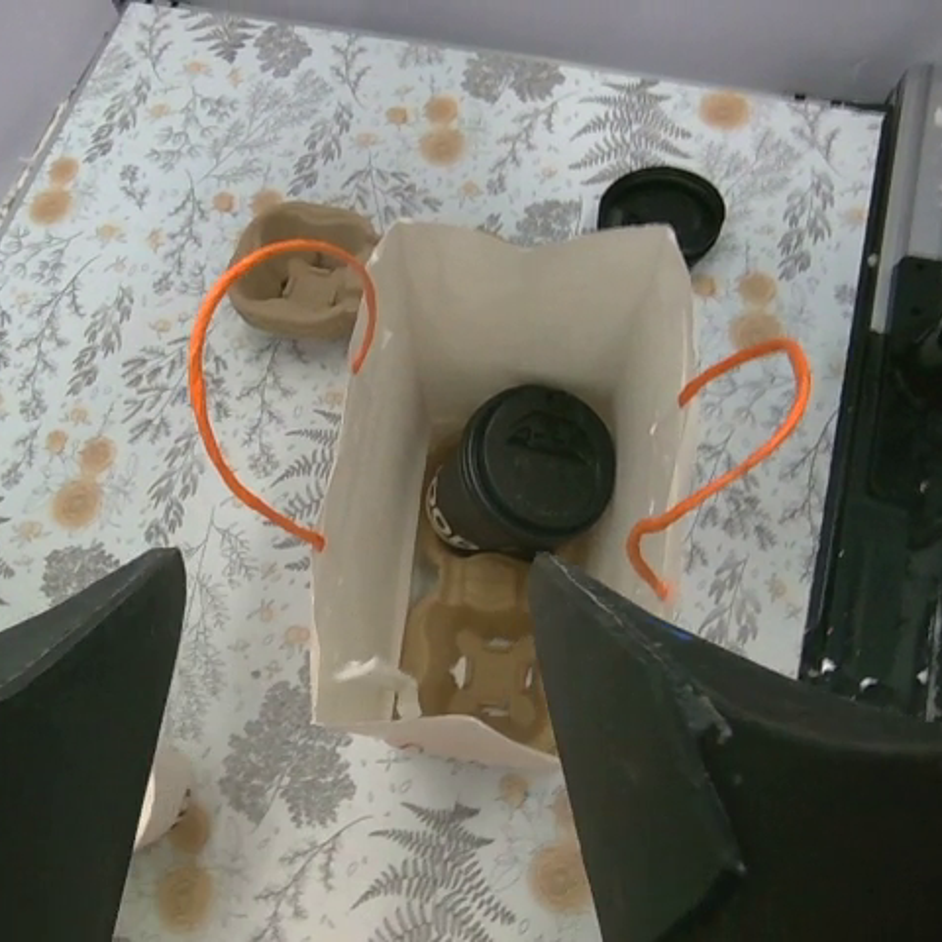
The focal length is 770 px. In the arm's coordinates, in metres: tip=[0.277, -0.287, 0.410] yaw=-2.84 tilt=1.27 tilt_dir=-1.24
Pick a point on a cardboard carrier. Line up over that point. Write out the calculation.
Cardboard carrier: at (424, 666)
Spot straight below the gripper: (428, 728)
Gap right in the picture ≈ 0.000 m
Gap up in the picture ≈ 0.034 m
Picture right, in the arm's axes = (cos(yaw), sin(yaw)) = (cos(-2.84), sin(-2.84)) = (-0.955, -0.297)
Picture up, in the arm's axes = (-sin(yaw), cos(yaw)) = (0.297, -0.955)
Move = gap right × picture right + gap up × picture up = 0.000 × (-0.955, -0.297) + 0.034 × (0.297, -0.955) = (0.010, -0.032) m
Target = tip + move = (0.277, -0.287) + (0.010, -0.032) = (0.287, -0.319) m
Distance to move = √(0.010² + (-0.032)²) = 0.034 m
Lined up before moving (within 0.02 m)? 0.034 ≥ 0.02, so no
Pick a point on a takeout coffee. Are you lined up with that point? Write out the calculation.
Takeout coffee: at (524, 481)
Spot straight below the gripper: (428, 728)
Gap right in the picture ≈ 0.060 m
Gap up in the picture ≈ 0.114 m
Picture right, in the arm's axes = (cos(yaw), sin(yaw)) = (cos(-2.84), sin(-2.84)) = (-0.955, -0.297)
Picture up, in the arm's axes = (-sin(yaw), cos(yaw)) = (0.297, -0.955)
Move = gap right × picture right + gap up × picture up = 0.060 × (-0.955, -0.297) + 0.114 × (0.297, -0.955) = (-0.023, -0.127) m
Target = tip + move = (0.277, -0.287) + (-0.023, -0.127) = (0.254, -0.414) m
Distance to move = √((-0.023)² + (-0.127)²) = 0.129 m
Lined up (within 0.02 m)? 0.129 ≥ 0.02, so no
